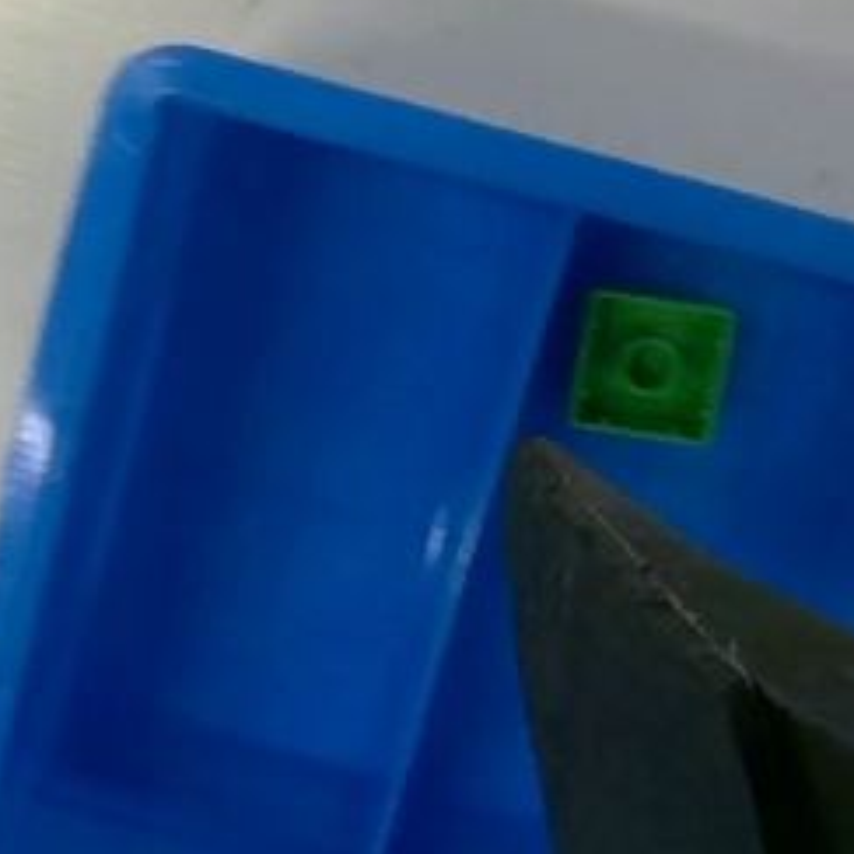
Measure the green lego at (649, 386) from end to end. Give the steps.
Real span ≈ 3.3 cm
Endpoints: (642, 439), (663, 297)
Span in the image = √((663 - 642)² + (439 - 297)²) = 144 px
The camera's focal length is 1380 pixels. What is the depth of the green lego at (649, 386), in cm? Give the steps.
Depth = focal length × real span / span in the image = 1380 × 3.3 / 144 = 31.6 cm
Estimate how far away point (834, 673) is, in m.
0.082
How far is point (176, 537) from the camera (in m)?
0.347
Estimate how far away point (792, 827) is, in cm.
6.7
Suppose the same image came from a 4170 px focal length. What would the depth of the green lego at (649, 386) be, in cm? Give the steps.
Depth = focal length × real span / span in the image = 4170 × 3.3 / 144 = 95.6 cm
